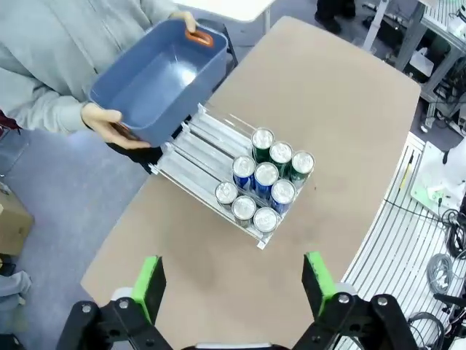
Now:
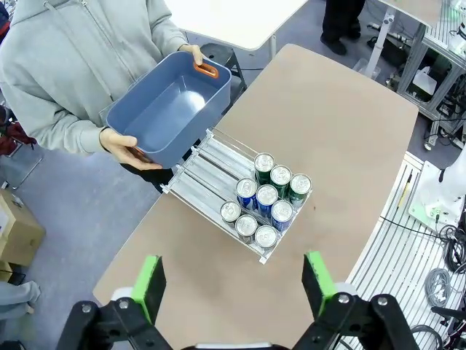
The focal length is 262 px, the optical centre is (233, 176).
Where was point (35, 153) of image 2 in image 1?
[21, 138]
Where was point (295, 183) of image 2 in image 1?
[296, 161]
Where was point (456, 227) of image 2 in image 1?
[458, 211]
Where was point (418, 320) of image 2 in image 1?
[420, 307]
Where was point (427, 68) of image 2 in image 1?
[425, 50]
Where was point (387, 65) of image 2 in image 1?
[383, 45]
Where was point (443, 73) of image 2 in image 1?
[441, 55]
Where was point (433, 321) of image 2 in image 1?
[435, 308]
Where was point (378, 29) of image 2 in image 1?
[373, 9]
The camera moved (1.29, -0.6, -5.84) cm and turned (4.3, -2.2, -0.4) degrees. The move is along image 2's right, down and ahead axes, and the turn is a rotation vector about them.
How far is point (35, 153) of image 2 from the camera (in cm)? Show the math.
Same point in image 1: (21, 138)
Lens distortion: too large to triangulate
Depth ≈ 209.8 cm
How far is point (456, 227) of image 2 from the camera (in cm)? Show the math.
Same point in image 1: (458, 211)
Lens distortion: too large to triangulate
Depth ≈ 72.5 cm
